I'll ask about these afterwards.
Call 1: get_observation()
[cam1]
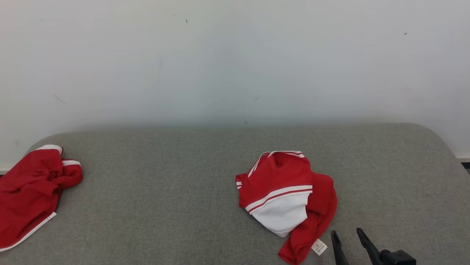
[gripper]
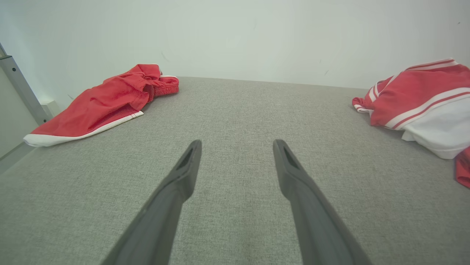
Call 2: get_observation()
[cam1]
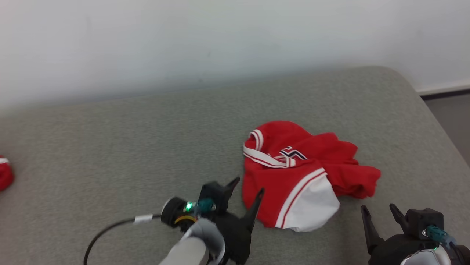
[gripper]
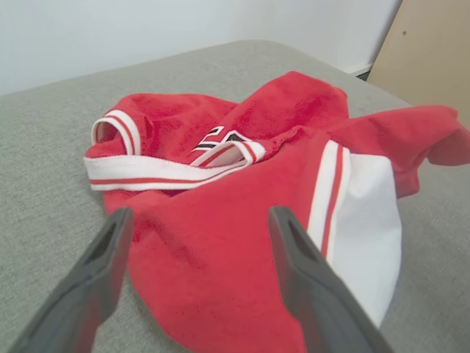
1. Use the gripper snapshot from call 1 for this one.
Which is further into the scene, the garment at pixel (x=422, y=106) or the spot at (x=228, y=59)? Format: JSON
{"value": "spot at (x=228, y=59)"}
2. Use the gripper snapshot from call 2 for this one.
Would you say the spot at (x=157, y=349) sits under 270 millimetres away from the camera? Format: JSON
{"value": true}
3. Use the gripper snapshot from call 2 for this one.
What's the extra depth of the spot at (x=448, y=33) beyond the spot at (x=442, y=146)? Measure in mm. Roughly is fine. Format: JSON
{"value_mm": 829}
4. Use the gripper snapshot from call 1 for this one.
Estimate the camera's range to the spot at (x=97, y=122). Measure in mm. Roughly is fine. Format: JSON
{"value_mm": 291}
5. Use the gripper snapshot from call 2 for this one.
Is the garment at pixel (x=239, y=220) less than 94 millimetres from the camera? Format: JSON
{"value": false}
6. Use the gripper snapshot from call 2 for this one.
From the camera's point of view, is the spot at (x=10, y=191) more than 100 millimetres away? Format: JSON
{"value": true}
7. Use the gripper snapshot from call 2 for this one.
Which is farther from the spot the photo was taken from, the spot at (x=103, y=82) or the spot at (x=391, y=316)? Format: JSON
{"value": "spot at (x=103, y=82)"}
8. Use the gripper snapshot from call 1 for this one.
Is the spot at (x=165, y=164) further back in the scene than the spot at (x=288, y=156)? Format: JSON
{"value": true}
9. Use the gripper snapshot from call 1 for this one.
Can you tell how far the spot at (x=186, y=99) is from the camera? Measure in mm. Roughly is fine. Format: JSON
{"value_mm": 369}
